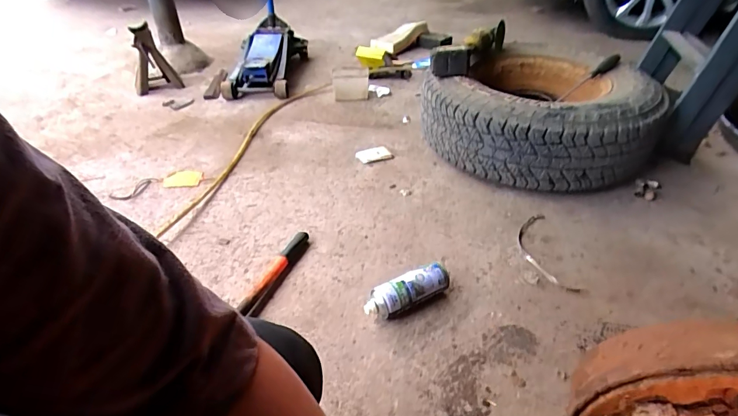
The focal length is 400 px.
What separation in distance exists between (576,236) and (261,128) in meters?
1.035

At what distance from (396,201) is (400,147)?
25.5cm

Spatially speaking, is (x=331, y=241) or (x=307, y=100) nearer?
(x=331, y=241)

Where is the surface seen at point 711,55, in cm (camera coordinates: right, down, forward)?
(88.4, -39.3, 103.8)

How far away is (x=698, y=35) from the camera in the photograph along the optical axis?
1.345 metres

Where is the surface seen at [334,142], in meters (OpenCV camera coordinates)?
(-0.116, -0.221, 1.364)

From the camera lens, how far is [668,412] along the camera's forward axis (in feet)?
1.469

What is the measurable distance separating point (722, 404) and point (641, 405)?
2.95 inches

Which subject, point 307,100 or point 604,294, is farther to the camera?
point 307,100

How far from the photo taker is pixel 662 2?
6.041ft

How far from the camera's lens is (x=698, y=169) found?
1.140 meters

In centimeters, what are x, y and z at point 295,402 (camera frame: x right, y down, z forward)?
(-4.6, 12.3, 25.5)

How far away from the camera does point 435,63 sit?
112.7 cm

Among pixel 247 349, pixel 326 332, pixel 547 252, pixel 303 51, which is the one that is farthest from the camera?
pixel 303 51

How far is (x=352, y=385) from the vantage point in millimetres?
699

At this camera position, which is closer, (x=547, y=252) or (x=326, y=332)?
(x=326, y=332)

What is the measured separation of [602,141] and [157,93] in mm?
1629

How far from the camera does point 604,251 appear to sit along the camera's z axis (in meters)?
0.940

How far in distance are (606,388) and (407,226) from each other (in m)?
0.607

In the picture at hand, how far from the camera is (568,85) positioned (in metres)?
1.294

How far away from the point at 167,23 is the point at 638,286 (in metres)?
2.014

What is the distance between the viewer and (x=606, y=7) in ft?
6.488

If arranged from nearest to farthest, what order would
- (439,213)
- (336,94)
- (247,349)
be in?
1. (247,349)
2. (439,213)
3. (336,94)
